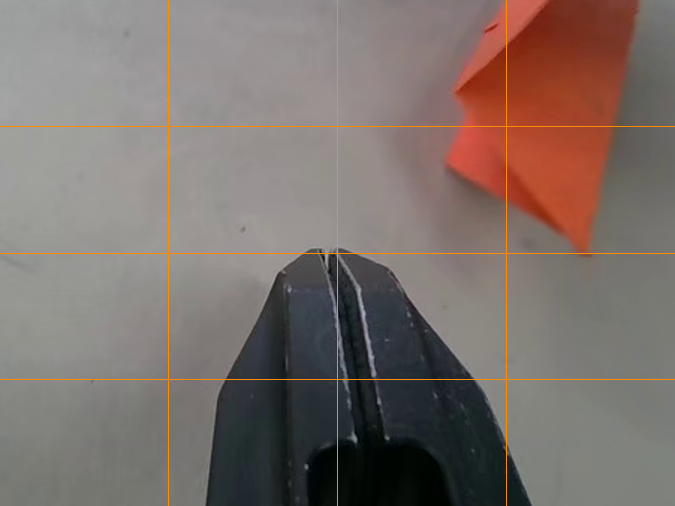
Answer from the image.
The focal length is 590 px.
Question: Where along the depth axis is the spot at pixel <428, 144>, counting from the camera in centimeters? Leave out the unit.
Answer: 16.8

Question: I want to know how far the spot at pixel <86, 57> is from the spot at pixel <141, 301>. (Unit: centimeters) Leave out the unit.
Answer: 8.2

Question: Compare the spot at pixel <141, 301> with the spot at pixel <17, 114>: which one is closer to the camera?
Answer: spot at pixel <141, 301>

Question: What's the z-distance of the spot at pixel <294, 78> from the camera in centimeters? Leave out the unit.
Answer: 17.3

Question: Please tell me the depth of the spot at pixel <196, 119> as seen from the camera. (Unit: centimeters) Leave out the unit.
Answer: 15.5

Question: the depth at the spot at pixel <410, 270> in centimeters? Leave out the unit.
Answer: 14.0

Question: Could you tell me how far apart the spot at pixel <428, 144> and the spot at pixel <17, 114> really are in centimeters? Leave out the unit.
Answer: 11.0

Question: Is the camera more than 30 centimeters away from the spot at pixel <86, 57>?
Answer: no

